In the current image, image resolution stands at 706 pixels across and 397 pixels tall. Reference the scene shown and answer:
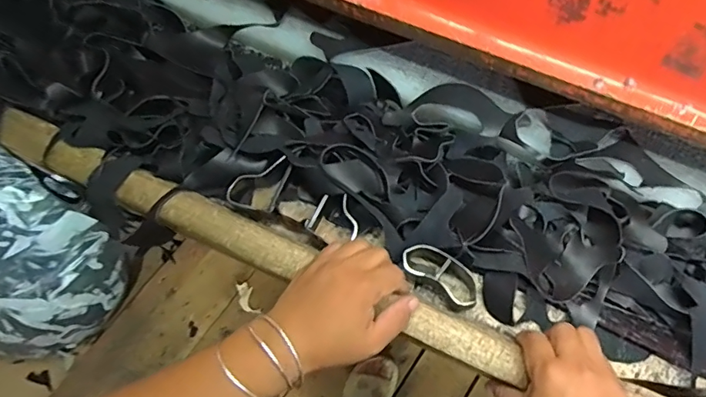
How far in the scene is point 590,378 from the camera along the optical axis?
34.3 cm

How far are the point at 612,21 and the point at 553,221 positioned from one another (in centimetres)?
19.9

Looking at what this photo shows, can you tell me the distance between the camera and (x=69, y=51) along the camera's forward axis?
54.8 centimetres

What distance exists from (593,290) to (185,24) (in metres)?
0.564

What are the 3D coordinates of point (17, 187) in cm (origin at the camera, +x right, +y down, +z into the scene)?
(-67.3, -2.4, 107.0)

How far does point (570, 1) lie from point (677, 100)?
0.143m

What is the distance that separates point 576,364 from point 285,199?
0.313 metres

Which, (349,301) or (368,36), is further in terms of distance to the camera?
(368,36)

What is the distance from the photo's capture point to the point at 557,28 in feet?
1.363

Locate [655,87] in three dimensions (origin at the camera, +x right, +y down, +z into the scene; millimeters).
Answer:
(284, -104, 411)

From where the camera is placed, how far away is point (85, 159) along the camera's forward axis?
1.664ft

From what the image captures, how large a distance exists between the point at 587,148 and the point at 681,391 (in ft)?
0.786

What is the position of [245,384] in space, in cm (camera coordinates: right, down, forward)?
(-7.6, 13.6, 36.7)

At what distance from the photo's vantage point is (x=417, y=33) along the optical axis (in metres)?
0.489

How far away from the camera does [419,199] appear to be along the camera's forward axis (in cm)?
47.9

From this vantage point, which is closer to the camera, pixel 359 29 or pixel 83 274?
pixel 359 29

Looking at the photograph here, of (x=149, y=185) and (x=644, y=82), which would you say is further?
(x=149, y=185)

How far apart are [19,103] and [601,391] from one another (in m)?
0.604

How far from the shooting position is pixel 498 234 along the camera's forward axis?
0.459 m

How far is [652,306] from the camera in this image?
443 mm

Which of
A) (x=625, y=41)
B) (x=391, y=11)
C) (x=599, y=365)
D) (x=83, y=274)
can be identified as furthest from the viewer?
(x=83, y=274)

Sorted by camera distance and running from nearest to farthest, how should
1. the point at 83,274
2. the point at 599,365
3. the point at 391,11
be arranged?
the point at 599,365
the point at 391,11
the point at 83,274

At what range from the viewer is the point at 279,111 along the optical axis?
519 millimetres
